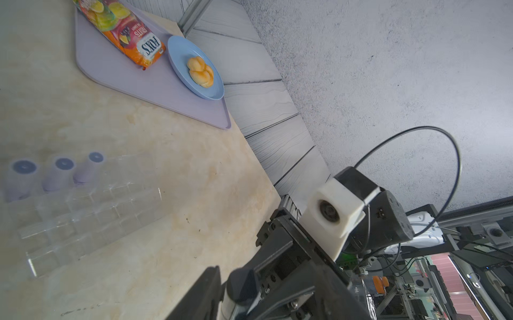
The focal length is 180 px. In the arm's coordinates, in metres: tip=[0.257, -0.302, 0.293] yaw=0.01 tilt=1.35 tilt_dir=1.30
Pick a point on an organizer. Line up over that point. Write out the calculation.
Organizer: at (83, 221)
Spot straight below the gripper: (91, 313)
Error right in the picture ≈ -0.060 m
Error up in the picture ≈ 0.091 m
Picture right, in the arm's axes = (cos(yaw), sin(yaw)) = (cos(0.01), sin(0.01)) = (1.000, 0.010)
Picture up, in the arm's axes = (-sin(yaw), cos(yaw)) = (-0.010, 1.000)
Move = error right × picture right + error up × picture up = -0.060 × (1.000, 0.010) + 0.091 × (-0.010, 1.000) = (-0.061, 0.090) m
Goal = tip + move = (0.257, -0.302) + (-0.061, 0.090) = (0.196, -0.212) m
Length of the move = √((-0.061)² + 0.090²) = 0.109 m
Lined up already (within 0.02 m)? 0.109 ≥ 0.02, so no
